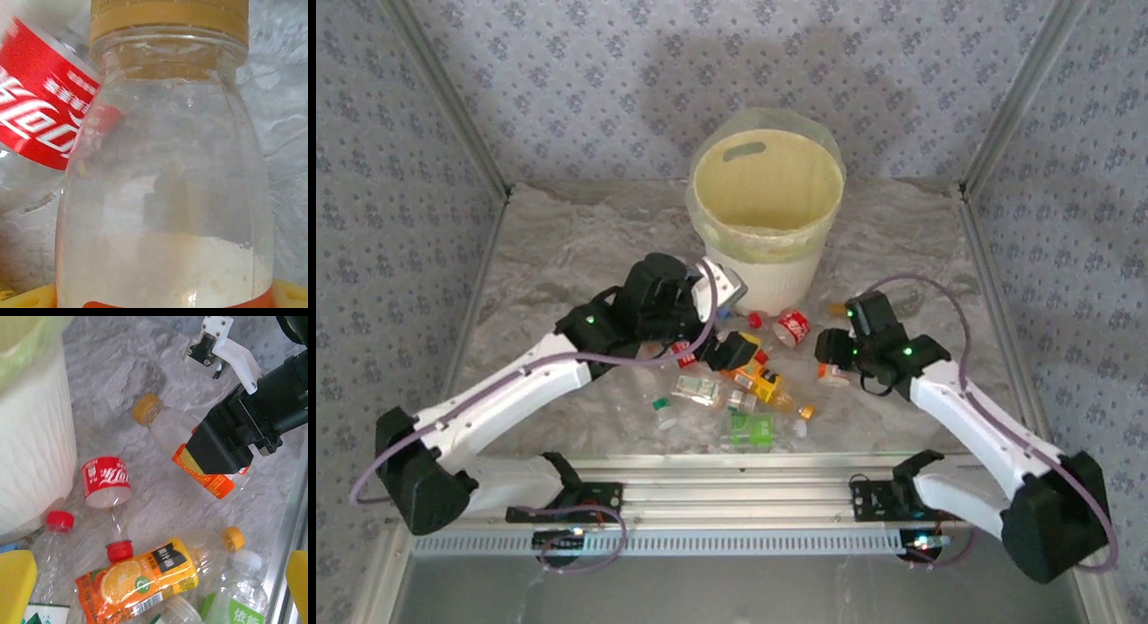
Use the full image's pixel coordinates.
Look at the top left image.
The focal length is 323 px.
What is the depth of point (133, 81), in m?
0.069
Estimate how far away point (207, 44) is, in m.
0.068
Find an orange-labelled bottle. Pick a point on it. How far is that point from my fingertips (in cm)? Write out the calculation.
Where the fingertips would meet: pixel (160, 300), depth ≈ 9.3 cm
Orange-labelled bottle: pixel (163, 228), depth ≈ 6.1 cm
Forward = object depth − fingertip depth = 6.1 − 9.3 = -3.2 cm
Right of the fingertips ≈ 0.0 cm
Down from the fingertips ≈ -2.6 cm
Distance = √(forward² + right² + down²) = √((-3.2)² + 0.0² + (-2.6)²) = 4.1 cm
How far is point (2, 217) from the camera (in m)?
0.208
